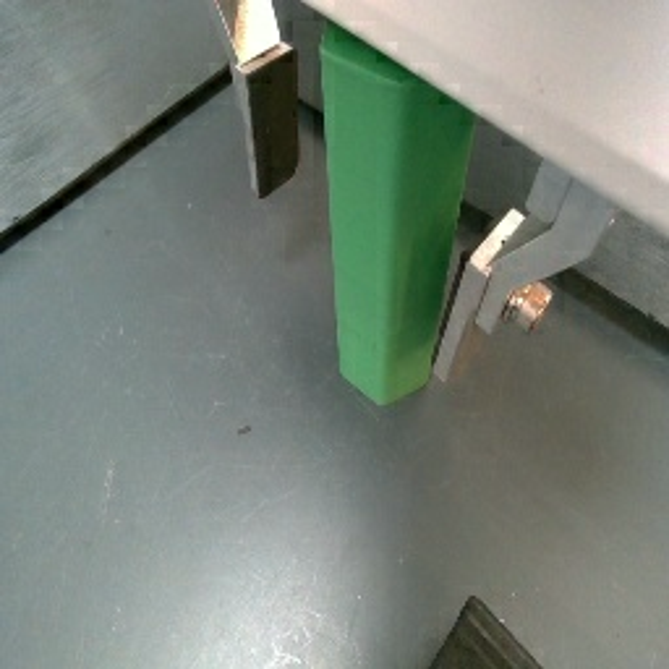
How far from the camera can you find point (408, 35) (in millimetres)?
74

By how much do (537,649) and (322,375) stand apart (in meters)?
0.100

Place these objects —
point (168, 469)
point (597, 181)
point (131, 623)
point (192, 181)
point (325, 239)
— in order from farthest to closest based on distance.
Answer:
1. point (192, 181)
2. point (325, 239)
3. point (168, 469)
4. point (131, 623)
5. point (597, 181)

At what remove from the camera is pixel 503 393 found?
0.160 m

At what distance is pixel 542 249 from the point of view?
9.1 cm

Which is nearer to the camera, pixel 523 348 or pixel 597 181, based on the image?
pixel 597 181

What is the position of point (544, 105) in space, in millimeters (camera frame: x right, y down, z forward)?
(34, -27, 63)

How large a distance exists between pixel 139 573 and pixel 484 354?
0.144 m

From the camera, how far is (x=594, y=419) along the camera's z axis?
15.3 cm

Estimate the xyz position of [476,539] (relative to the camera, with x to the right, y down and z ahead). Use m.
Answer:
(0.051, 0.051, 0.137)

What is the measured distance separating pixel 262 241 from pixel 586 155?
163mm

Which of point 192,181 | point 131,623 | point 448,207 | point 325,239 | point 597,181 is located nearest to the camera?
point 597,181

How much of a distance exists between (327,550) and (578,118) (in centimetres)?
11.7

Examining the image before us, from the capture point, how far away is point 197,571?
13.9cm

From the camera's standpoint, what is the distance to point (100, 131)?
0.237m

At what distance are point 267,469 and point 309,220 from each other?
101mm

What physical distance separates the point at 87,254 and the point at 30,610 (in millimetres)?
129

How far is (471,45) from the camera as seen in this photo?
2.67 inches

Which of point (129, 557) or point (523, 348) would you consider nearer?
point (129, 557)

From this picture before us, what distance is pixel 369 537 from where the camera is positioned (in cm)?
14.0

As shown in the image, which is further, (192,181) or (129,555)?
(192,181)

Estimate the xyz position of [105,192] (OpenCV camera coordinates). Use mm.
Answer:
(-128, -63, 235)

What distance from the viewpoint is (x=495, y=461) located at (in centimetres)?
14.9
